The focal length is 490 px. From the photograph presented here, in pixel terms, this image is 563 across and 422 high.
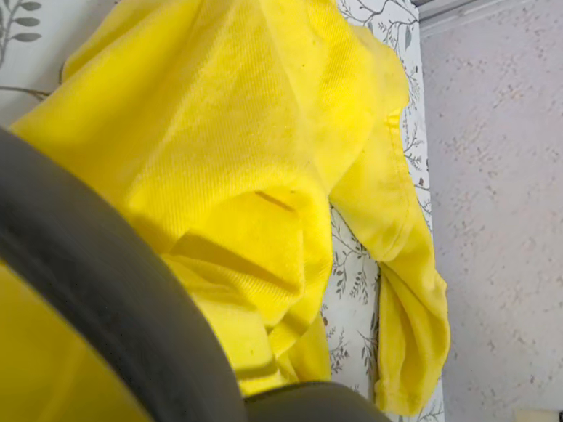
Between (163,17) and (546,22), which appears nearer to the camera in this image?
(163,17)

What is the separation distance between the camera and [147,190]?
0.508 feet

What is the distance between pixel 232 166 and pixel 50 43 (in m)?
0.083

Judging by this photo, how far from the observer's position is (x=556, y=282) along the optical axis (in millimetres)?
514

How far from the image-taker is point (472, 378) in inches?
21.36

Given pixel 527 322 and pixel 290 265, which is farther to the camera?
pixel 527 322

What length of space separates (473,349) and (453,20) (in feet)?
1.190

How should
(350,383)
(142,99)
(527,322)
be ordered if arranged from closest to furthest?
1. (142,99)
2. (350,383)
3. (527,322)

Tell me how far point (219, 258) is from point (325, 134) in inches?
4.08

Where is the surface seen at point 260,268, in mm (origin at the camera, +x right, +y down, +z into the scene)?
(-9, 21, 185)

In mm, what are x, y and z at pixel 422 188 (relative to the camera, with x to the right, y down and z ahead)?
(137, -20, 496)

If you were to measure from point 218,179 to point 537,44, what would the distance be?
0.518 meters

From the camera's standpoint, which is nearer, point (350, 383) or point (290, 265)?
point (290, 265)

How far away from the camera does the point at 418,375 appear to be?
1.224ft

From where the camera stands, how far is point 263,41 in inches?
7.59

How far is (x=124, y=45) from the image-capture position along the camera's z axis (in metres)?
0.176

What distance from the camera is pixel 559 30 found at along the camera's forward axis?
1.792ft

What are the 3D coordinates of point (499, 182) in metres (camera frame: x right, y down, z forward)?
(0.240, -0.029, 0.561)

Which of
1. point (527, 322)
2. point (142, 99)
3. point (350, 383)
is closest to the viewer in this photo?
point (142, 99)

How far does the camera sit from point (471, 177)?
58.0cm

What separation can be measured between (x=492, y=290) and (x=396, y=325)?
22.1 centimetres

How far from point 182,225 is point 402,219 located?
0.234 metres

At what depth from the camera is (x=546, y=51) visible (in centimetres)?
55.1
